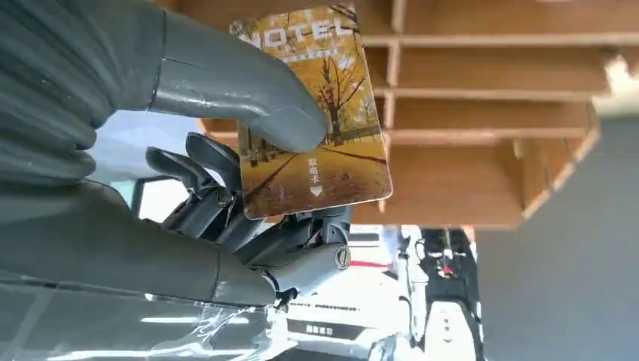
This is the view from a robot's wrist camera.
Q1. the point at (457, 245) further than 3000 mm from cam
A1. no

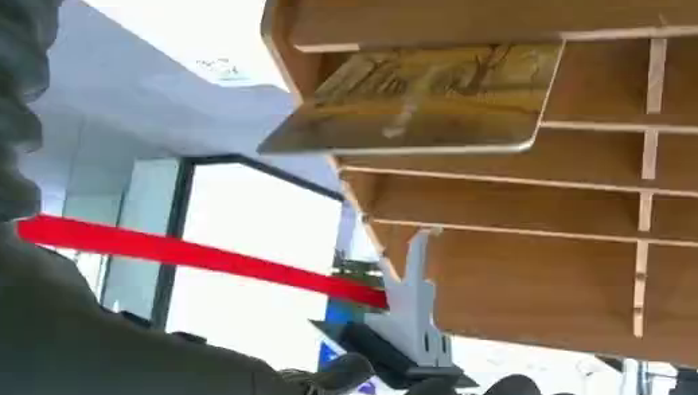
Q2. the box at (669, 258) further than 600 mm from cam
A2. no

